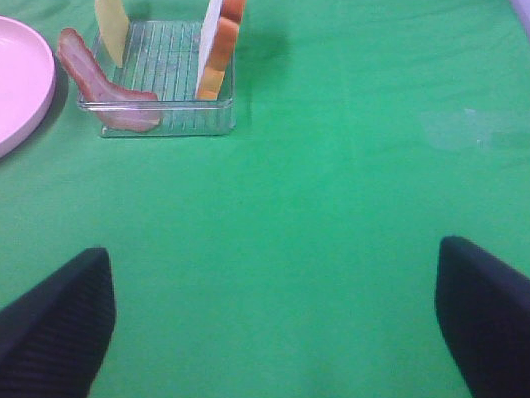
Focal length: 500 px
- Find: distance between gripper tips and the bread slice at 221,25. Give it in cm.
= 32.8
